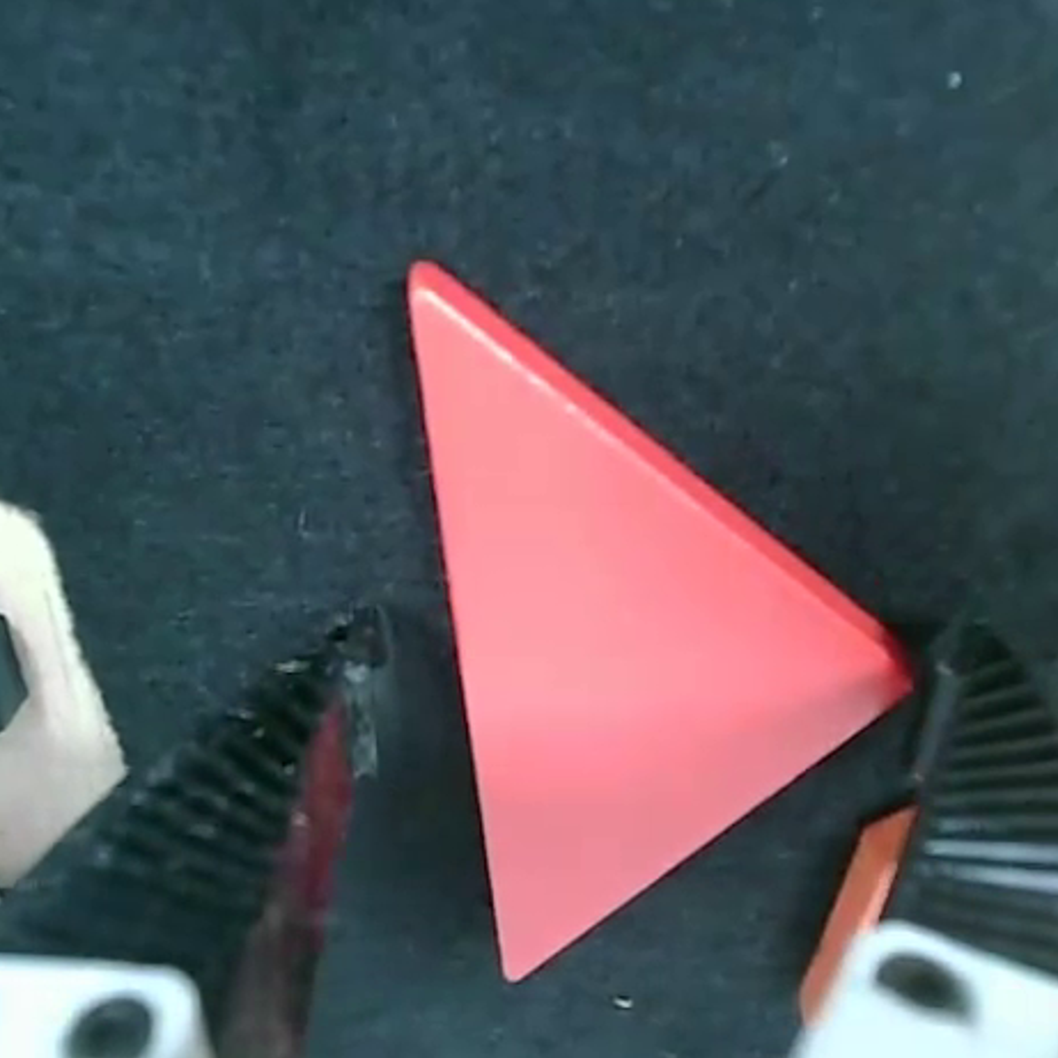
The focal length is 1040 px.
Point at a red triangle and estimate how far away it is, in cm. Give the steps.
Pixel: (623, 650)
Edge pixels: (453, 623), (812, 571)
Span in pixels = √((812 − 453)² + (623 − 571)²) = 363 px
Physical span ≈ 4.0 cm
Depth = focal length × physical span / span in pixels = 1040 × 4.0 / 363 = 11.5 cm
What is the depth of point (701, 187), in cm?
9.7
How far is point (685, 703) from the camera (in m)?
0.120
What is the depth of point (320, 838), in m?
0.102
